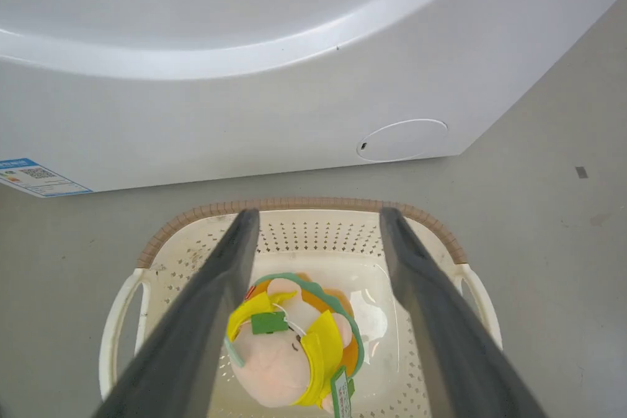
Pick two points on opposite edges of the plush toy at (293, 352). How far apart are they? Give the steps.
Real span ≈ 12.2 cm
Edge pixels: (289, 404), (300, 274)
Span in pixels = √((300 − 289)² + (404 − 274)²) = 130 px
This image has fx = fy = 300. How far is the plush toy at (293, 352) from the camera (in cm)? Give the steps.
Distance = focal length × real span ÷ span in pixels = 300 × 12.2 ÷ 130 = 28.2 cm
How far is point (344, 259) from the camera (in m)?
0.42
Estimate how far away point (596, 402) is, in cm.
36.9
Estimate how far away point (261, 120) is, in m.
0.30
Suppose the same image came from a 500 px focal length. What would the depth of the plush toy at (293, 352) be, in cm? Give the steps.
Distance = focal length × real span ÷ span in pixels = 500 × 12.2 ÷ 130 = 46.9 cm
